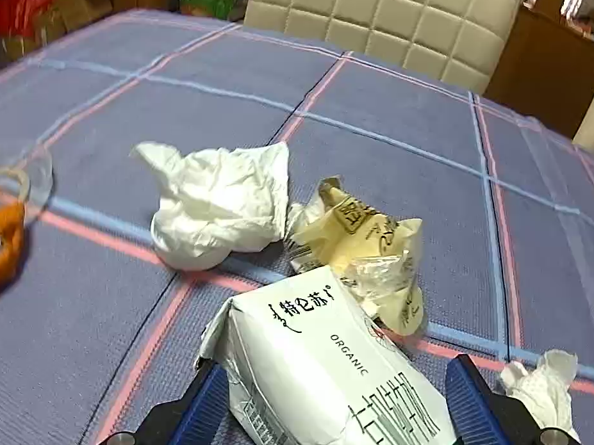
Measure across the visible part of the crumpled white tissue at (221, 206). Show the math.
True span ≈ 5.9 cm
Opposite edges: (157, 206), (288, 206)
Span in pixels = 288 - 157 = 131 px
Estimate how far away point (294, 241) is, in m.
0.17
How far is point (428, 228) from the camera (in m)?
0.23
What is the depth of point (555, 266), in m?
0.24
